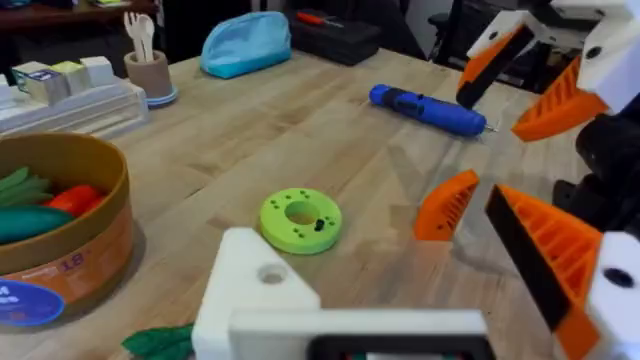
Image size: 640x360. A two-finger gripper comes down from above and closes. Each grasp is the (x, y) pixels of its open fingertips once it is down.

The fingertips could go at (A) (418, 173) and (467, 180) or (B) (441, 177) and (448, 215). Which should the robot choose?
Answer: B

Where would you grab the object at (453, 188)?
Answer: [[424, 191], [474, 203]]

